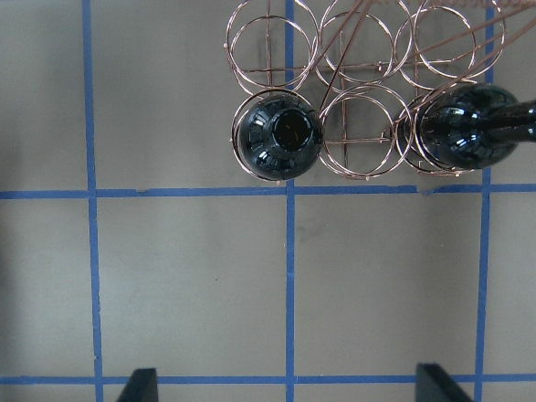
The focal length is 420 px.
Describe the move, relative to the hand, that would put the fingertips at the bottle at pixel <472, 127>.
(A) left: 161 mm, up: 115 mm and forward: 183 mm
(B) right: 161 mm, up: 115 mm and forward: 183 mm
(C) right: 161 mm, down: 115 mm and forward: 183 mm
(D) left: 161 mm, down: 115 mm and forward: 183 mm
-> (B)
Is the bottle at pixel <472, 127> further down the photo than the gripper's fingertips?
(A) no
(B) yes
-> (A)
